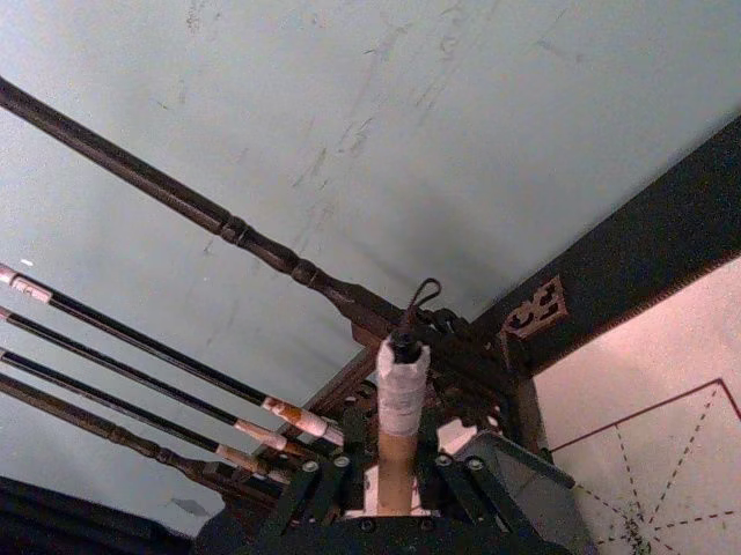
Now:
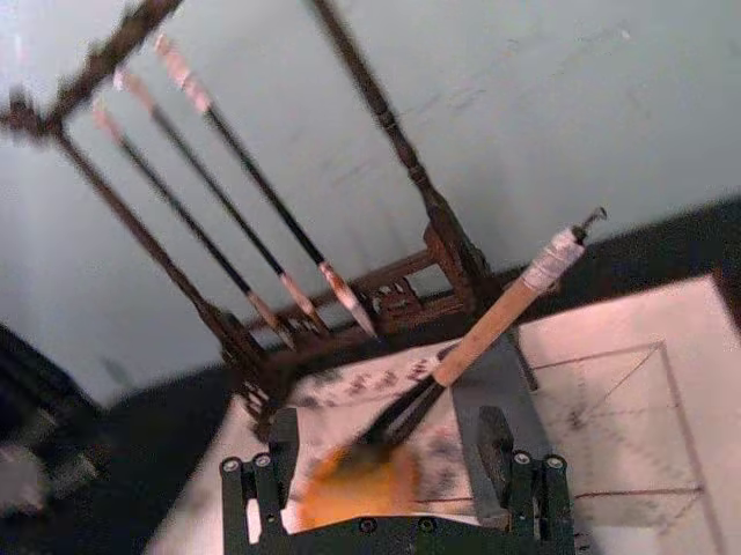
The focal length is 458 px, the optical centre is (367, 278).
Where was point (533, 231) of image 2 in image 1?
[513, 243]
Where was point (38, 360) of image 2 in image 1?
[121, 518]
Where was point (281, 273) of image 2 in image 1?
[235, 423]
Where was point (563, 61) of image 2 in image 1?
[440, 45]
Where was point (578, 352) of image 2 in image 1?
[612, 410]
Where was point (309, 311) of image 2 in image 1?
[284, 446]
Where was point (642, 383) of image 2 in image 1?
[714, 456]
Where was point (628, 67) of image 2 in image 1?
[523, 14]
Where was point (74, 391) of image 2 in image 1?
[165, 534]
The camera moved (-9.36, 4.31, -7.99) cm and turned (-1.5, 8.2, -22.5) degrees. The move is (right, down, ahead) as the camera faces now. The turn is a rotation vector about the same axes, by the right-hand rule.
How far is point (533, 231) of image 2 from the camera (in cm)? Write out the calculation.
Same point in image 1: (513, 243)
Lens distortion: small
Corrected for the turn = (513, 243) rotated by (1.5, -8.2, 22.5) degrees = (450, 277)
Shift in x = 450 - 533 = -83 px
Pixels from centre = 450 - 367 = 83 px
Depth = (focal length * move right - pixels from centre * move ahead) / shift = (458 * (-9.36) - 83 * (-7.99)) / (-83) = (-4286.88 - (-663.17)) / (-83) = -3623.71 / (-83) = 43.7 cm
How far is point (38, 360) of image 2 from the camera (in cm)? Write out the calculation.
Same point in image 1: (121, 518)
Lens distortion: small
Corrected for the turn = (121, 518) rotated by (1.5, -8.2, 22.5) degrees = (-48, 392)
Shift in x = -48 - 38 = -86 px
Pixels from centre = -48 - 367 = -415 px
Depth = (focal length * move right - pixels from centre * move ahead) / shift = (458 * (-9.36) - (-415) * (-7.99)) / (-86) = (-4286.88 - 3315.85) / (-86) = -7602.73 / (-86) = 88.4 cm
